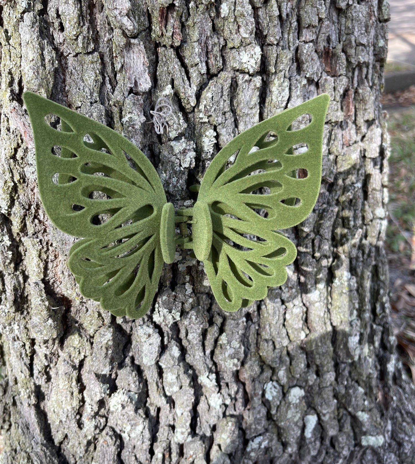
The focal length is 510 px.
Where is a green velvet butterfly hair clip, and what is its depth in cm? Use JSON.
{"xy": [146, 219], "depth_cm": 18.9}
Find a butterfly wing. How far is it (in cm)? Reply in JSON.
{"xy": [101, 205], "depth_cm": 18.1}
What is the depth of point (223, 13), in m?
0.200
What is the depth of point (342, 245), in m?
0.248
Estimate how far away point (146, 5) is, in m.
0.194
